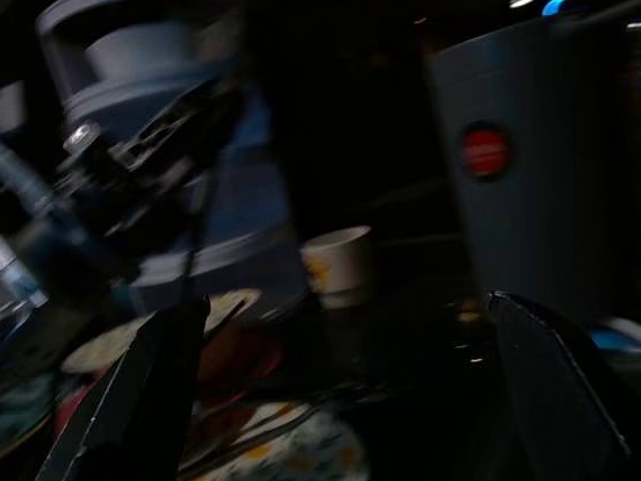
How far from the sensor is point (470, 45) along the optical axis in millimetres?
338

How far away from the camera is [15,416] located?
434 mm

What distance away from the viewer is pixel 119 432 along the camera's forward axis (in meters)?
0.06

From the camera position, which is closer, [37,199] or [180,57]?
[37,199]

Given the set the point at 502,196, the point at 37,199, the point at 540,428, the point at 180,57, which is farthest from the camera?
the point at 180,57

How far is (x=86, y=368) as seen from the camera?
0.41 m

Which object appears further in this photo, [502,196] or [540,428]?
[502,196]

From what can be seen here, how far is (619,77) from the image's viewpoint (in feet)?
1.12

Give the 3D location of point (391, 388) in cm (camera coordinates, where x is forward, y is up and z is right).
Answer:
(35.1, -11.0, 5.3)

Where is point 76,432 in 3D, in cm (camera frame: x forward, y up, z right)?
(6.5, -2.7, -3.4)

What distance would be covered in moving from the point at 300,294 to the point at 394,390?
0.27m

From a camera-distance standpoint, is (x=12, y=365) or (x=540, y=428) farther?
(x=12, y=365)

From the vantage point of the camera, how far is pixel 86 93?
0.47 m

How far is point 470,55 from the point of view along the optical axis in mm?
340

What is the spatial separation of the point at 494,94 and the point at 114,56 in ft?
1.22

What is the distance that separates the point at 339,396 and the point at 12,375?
21.4 centimetres

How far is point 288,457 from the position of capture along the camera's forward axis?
29.1cm

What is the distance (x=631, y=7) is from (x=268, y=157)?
15.41 inches

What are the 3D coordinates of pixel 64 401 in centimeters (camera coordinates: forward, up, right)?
(44.9, -15.6, -24.9)

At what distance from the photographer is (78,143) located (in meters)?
0.23

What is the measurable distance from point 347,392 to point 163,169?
0.708ft

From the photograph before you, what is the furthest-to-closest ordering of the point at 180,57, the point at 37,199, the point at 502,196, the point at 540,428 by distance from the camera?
the point at 180,57
the point at 502,196
the point at 37,199
the point at 540,428

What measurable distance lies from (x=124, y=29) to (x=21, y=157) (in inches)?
11.59
